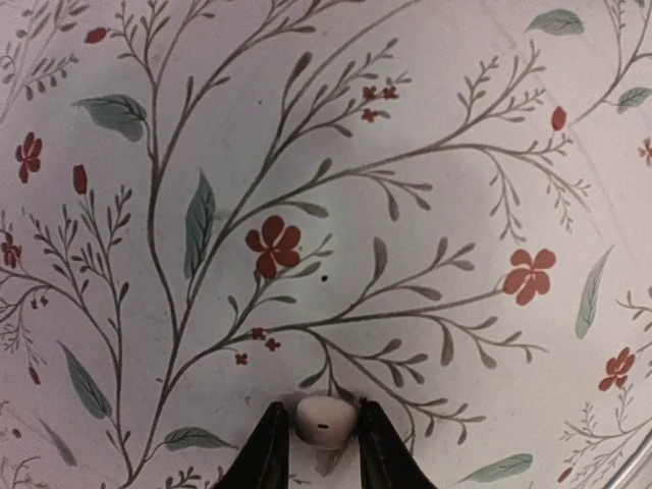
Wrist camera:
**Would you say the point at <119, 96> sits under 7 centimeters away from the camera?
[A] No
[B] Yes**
[A] No

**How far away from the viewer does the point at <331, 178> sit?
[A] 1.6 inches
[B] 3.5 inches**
[B] 3.5 inches

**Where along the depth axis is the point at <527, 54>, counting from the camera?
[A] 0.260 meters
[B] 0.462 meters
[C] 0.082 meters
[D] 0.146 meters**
[C] 0.082 meters

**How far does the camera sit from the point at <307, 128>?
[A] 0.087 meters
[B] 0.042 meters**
[A] 0.087 meters

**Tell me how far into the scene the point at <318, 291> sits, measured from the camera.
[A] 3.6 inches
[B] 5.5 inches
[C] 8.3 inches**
[A] 3.6 inches

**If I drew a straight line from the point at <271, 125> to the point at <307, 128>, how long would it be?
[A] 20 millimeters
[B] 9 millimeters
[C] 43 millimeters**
[B] 9 millimeters

